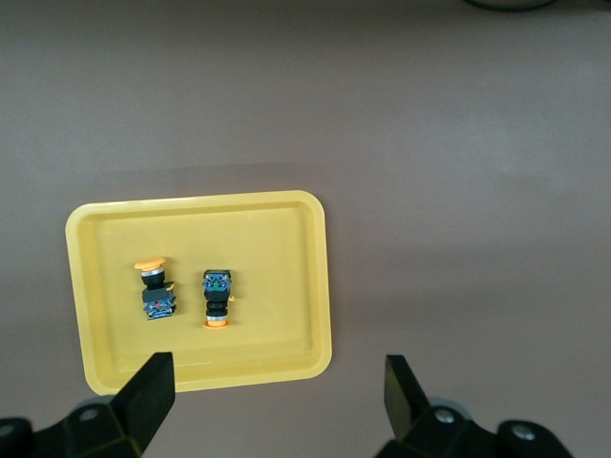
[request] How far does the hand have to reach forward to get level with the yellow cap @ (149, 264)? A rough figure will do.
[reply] 31 cm
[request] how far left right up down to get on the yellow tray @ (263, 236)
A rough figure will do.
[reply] 5 cm to the left, then 1 cm up
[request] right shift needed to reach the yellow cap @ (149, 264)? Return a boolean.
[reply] false
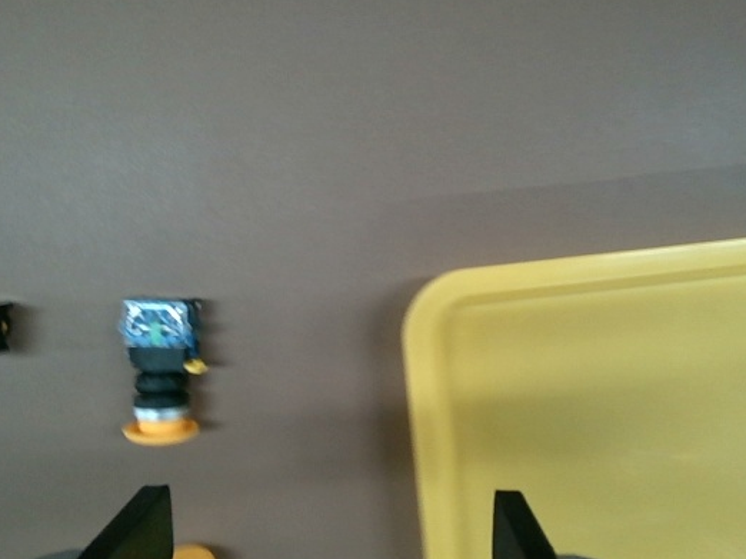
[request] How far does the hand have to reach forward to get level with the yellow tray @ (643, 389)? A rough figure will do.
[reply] 16 cm
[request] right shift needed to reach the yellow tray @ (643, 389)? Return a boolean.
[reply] true
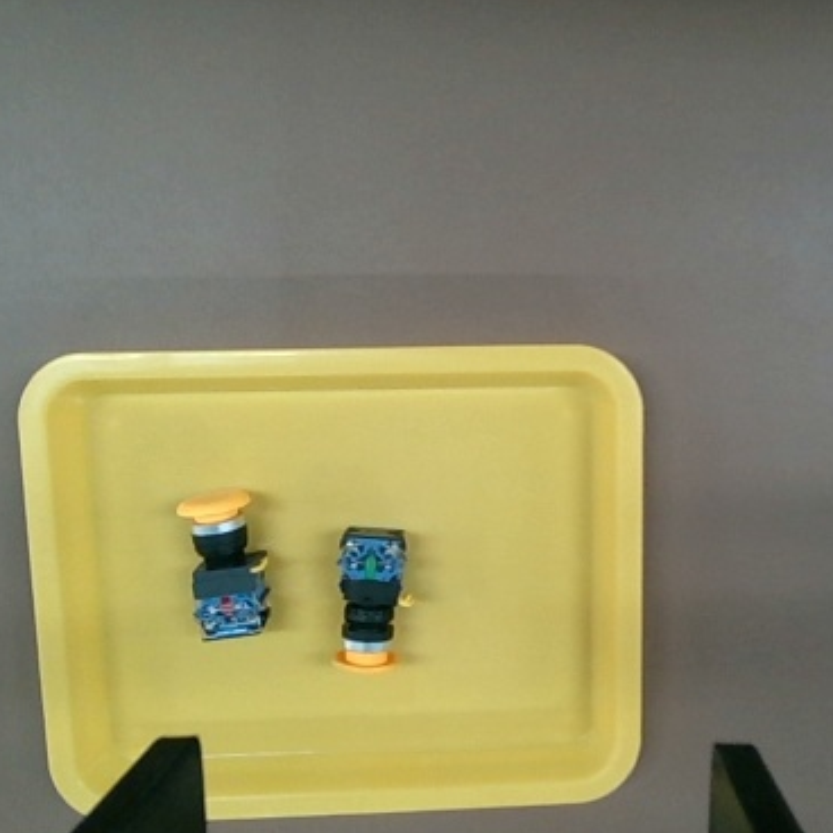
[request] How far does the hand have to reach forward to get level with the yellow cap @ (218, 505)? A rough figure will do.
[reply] 30 cm
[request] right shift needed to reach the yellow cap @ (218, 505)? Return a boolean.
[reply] false
